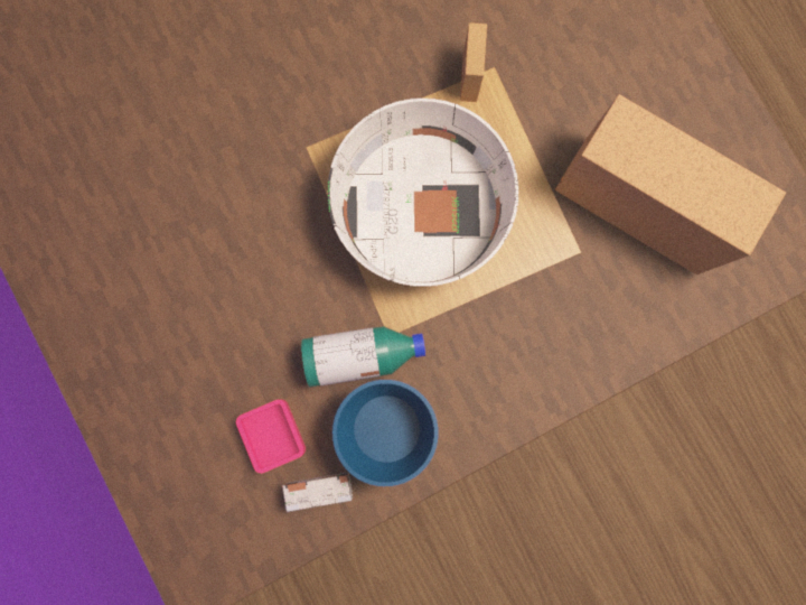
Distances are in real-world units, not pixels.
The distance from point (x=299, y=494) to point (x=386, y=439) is 0.13 metres.
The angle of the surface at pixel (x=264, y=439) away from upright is 90°.
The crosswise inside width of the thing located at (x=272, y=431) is 0.06 metres.
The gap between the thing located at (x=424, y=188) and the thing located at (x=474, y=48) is 0.04 metres.
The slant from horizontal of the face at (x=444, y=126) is 82°.
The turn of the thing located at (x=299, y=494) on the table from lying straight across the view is 10°.
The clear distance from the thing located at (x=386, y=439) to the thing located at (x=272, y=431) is 0.05 metres.
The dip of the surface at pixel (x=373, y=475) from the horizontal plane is 80°.
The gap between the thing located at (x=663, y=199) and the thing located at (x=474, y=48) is 0.15 metres.
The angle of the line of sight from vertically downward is 6°.
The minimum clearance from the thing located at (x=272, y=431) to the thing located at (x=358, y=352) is 0.04 metres.
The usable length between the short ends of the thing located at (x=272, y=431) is 0.07 metres.
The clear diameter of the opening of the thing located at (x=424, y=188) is 0.23 metres.
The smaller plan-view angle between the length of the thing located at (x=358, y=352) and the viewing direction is 81°.
